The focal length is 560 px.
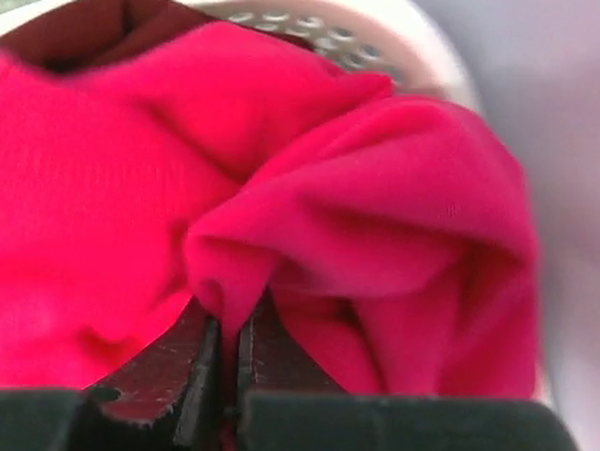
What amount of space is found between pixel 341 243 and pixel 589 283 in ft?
0.34

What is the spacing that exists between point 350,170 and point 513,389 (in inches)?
3.33

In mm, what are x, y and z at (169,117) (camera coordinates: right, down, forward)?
(-32, -26, 134)

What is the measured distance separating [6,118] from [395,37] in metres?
0.12

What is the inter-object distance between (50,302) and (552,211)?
0.16 m

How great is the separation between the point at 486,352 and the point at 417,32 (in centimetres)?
9.8

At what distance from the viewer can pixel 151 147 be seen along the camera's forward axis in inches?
5.12

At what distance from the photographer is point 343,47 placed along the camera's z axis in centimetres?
18.6

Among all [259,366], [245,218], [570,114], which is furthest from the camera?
[570,114]

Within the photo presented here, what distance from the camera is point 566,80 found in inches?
6.53

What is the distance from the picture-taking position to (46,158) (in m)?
0.12

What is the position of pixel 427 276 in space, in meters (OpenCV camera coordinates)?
(0.031, 0.012, 0.138)

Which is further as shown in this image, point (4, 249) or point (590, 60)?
point (590, 60)

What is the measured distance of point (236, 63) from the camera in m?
0.14

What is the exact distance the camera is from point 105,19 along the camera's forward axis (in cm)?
13.8

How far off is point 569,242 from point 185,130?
13.0 centimetres

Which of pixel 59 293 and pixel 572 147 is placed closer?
pixel 59 293

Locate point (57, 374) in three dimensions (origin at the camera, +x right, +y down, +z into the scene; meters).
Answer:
(-0.066, 0.041, 0.148)

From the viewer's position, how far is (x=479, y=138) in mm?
138

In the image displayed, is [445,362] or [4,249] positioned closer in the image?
[4,249]

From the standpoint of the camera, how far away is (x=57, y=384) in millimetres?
148

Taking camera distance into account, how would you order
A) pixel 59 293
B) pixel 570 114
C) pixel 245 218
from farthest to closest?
pixel 570 114, pixel 59 293, pixel 245 218

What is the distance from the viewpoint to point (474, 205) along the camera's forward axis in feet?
0.43
